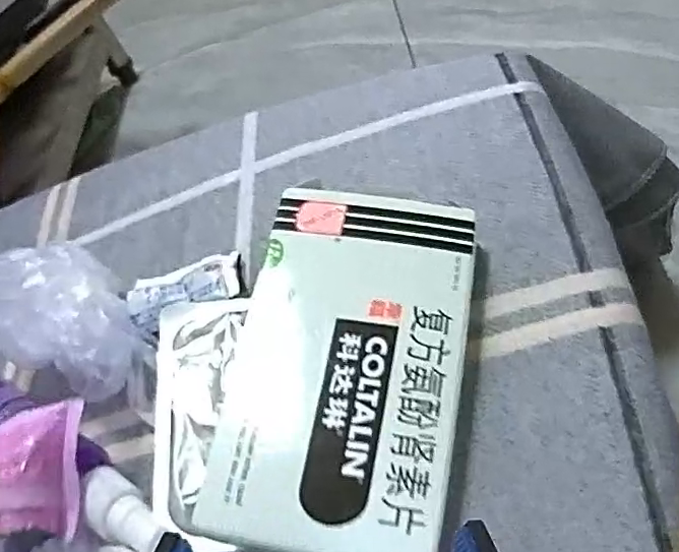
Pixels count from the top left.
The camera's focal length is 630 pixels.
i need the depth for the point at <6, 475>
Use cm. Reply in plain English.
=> The range from the camera to the point at <6, 475> is 17.6 centimeters.
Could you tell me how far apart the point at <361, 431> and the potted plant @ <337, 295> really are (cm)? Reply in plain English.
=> I don't see a potted plant.
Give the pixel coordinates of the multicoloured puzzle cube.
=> I'd need a view that shows the multicoloured puzzle cube, and this one doesn't.
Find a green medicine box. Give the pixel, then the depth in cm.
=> <357, 410>, 17.9 centimeters
